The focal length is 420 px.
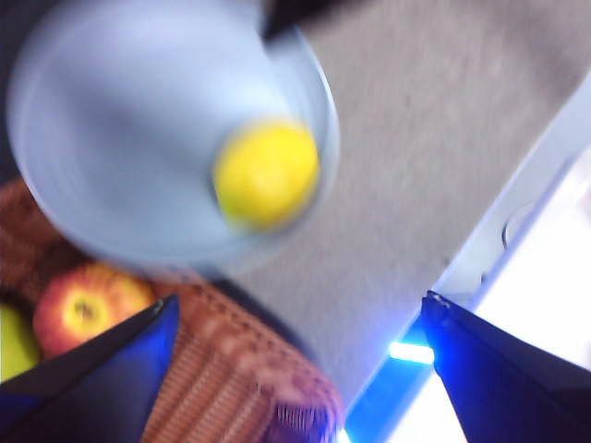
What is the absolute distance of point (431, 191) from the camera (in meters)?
0.40

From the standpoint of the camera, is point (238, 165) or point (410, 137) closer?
point (238, 165)

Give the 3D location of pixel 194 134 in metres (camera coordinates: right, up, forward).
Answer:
(-0.070, 0.057, 0.273)

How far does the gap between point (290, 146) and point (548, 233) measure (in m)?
0.29

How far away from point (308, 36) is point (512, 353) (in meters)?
0.39

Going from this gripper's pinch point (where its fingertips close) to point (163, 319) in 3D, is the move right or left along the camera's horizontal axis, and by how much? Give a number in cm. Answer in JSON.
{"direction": "left", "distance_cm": 3.5}

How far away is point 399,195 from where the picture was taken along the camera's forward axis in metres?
0.40

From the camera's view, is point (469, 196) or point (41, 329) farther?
point (469, 196)

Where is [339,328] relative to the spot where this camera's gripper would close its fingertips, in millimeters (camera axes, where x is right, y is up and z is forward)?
(32, -66, 236)

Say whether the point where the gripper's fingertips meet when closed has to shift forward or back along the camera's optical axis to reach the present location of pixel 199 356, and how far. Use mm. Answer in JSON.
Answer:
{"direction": "back", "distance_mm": 35}

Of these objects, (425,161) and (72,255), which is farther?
(425,161)

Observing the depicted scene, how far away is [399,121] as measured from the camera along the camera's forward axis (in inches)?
16.06

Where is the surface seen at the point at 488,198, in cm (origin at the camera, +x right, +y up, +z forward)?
(17.9, 2.3, 40.5)

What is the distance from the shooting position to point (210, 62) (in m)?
0.27

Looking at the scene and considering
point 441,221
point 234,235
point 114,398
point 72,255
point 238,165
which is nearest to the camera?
point 114,398

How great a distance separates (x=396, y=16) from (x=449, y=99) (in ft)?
0.33

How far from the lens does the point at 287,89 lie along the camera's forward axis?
0.29 meters

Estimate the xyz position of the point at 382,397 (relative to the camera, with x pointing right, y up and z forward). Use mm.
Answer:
(69, -150, 361)

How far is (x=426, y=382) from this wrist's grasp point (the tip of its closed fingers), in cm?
5.2

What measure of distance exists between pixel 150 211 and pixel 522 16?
43.2 centimetres

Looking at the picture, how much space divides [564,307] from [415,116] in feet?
0.75

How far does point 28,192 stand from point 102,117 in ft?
0.30

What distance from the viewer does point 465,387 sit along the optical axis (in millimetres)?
79

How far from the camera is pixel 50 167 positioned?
0.24m

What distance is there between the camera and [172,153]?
0.889 feet

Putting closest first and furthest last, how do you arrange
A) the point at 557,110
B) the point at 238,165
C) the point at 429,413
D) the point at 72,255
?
1. the point at 429,413
2. the point at 238,165
3. the point at 72,255
4. the point at 557,110

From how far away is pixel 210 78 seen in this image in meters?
0.27
